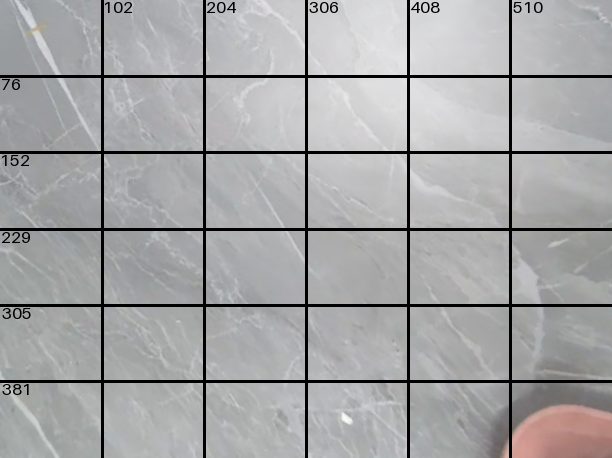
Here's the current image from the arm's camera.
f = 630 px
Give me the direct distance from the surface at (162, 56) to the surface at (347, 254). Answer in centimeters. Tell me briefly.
Looks like 15.8 centimeters.
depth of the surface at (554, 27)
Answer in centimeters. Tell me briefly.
About 39.6 centimeters.
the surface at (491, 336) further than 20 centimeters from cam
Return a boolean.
True
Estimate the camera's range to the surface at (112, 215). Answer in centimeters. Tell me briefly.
The surface at (112, 215) sits about 33.1 centimeters away.
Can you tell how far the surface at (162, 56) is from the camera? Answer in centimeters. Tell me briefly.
Looks like 36.8 centimeters.
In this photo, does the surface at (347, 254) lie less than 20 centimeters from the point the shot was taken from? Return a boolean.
False
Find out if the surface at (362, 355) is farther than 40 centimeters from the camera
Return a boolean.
False
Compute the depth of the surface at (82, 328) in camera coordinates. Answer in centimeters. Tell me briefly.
That's 30.8 centimeters.
